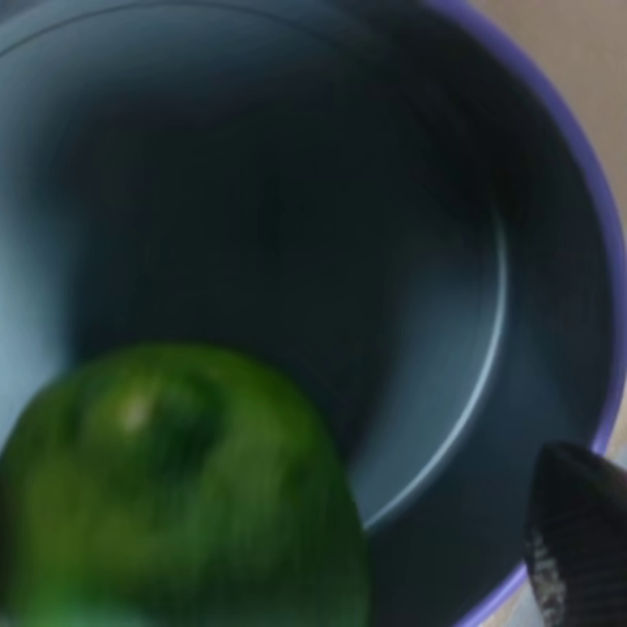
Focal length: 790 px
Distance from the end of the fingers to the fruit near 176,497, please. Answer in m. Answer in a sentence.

The distance from the fingertips to the fruit near 176,497 is 0.020 m.

